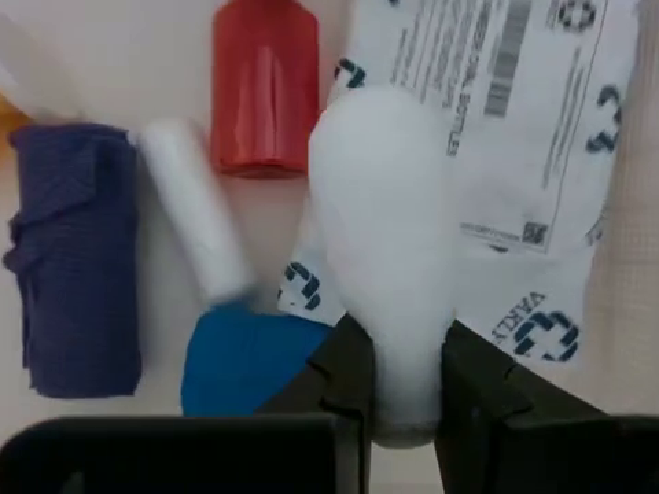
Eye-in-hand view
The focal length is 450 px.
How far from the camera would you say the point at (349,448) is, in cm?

5.0 cm.

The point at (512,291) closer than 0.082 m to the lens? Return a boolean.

False

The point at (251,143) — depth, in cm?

16.8 cm.

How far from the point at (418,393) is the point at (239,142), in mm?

120 mm.

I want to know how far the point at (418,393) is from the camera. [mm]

84 mm.

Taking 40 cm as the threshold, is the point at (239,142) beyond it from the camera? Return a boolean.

False

